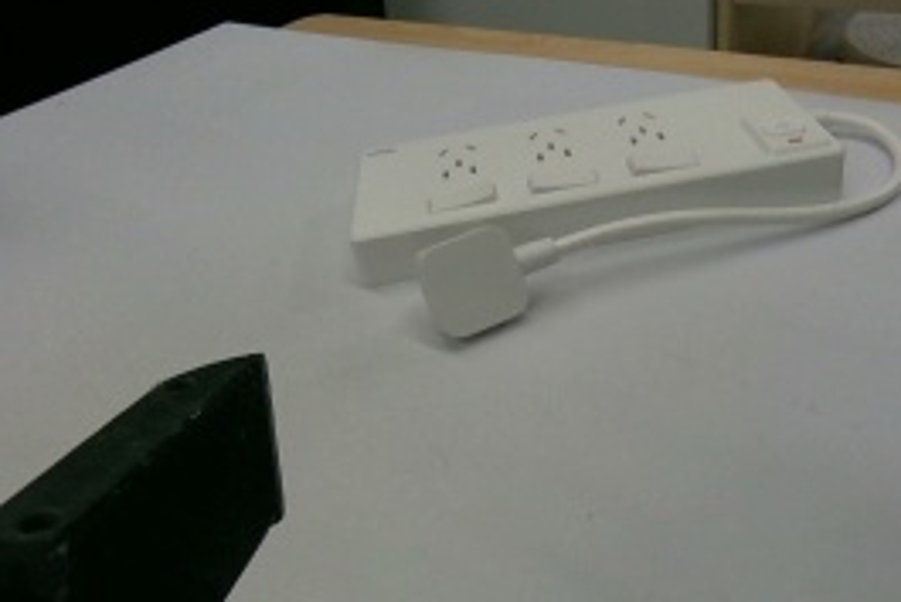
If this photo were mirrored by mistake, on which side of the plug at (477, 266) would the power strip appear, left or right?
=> left
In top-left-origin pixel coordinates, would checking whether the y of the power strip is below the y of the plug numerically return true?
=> yes
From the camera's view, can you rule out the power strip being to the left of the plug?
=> yes
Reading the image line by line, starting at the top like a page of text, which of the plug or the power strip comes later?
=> the plug
